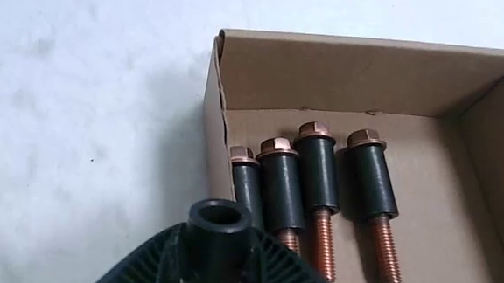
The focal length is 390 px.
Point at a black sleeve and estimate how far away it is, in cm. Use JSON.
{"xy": [212, 265], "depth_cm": 12.0}
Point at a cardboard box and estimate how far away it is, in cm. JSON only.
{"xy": [341, 72], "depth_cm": 19.2}
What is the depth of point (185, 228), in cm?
12.6
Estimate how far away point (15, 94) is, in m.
0.193
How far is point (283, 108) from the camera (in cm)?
21.7
